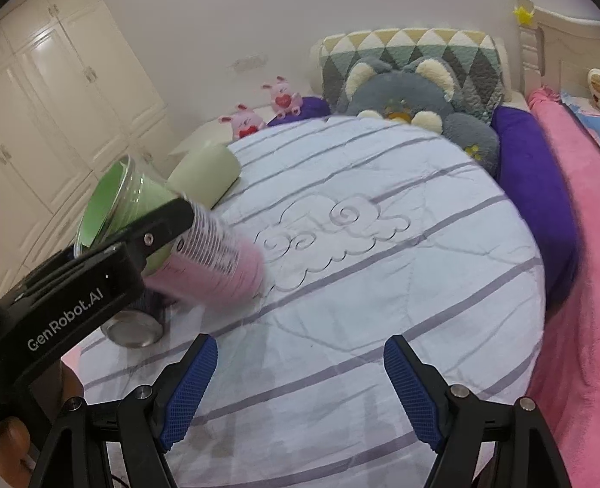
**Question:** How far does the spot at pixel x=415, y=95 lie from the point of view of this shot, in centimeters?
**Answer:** 63.4 cm

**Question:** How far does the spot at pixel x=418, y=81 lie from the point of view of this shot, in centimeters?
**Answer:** 61.9 cm

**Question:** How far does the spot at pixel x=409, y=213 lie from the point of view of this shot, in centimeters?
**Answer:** 21.5 cm

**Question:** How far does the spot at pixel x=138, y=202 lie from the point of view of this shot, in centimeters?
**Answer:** 11.7 cm

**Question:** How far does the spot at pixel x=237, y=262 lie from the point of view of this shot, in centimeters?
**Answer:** 18.2 cm

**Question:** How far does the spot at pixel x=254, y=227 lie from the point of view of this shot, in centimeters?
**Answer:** 27.5 cm

